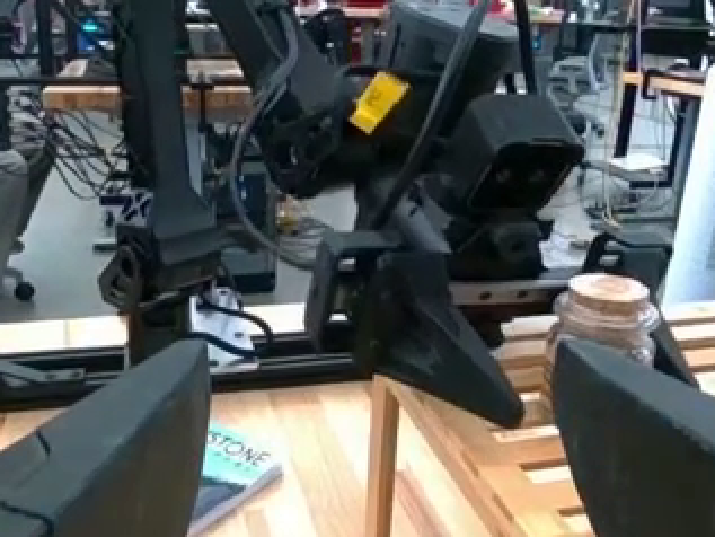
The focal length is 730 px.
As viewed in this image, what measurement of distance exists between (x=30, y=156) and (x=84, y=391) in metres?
1.84

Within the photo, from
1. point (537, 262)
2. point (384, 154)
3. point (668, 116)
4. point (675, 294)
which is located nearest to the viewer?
point (537, 262)

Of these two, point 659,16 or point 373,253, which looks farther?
point 659,16

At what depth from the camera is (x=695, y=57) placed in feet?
11.94

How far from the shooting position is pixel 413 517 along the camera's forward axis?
49.7 centimetres

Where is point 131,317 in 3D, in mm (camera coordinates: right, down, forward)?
(-193, 41, 617)

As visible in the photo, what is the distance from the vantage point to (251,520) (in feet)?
1.59

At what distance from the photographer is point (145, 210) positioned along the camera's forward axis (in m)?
0.59

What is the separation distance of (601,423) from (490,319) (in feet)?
0.83

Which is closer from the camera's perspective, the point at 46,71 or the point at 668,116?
the point at 46,71

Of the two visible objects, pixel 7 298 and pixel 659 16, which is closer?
pixel 7 298

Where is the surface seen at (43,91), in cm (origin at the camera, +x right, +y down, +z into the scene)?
(-86.4, -48.7, 196.4)

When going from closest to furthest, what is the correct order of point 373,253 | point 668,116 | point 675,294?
point 373,253 < point 675,294 < point 668,116

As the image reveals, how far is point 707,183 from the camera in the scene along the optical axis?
2.09 m

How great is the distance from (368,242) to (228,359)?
0.37 m

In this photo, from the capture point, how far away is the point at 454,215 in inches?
13.46

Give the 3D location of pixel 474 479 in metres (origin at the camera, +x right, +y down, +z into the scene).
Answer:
(0.043, 0.078, 0.275)

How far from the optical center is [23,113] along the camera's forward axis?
2092 mm

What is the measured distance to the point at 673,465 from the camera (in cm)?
8.0

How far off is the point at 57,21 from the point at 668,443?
95.62 inches

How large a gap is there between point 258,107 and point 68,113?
1.87 meters

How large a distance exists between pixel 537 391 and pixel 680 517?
0.849 feet

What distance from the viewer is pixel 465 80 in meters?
0.35
